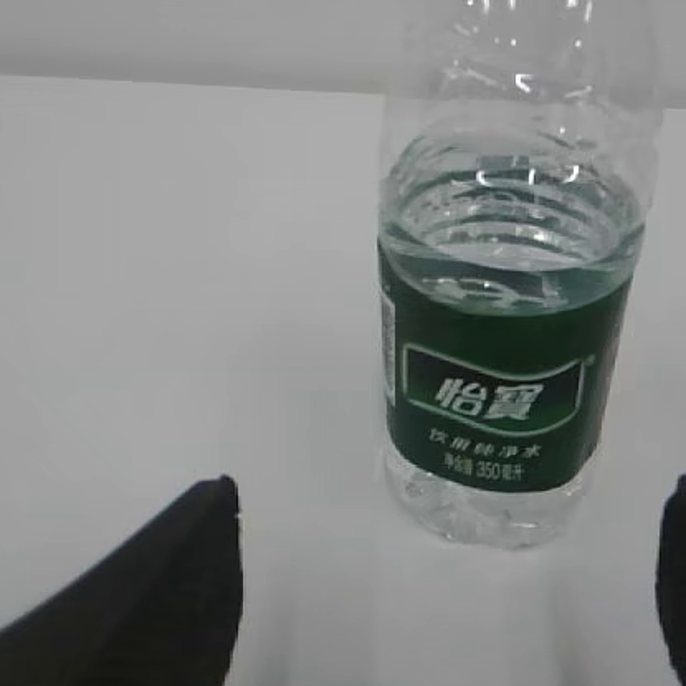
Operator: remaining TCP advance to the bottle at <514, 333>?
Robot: Roughly 2.1 in ahead of the tips.
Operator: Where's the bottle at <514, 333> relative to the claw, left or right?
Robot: Pretty sure it's right.
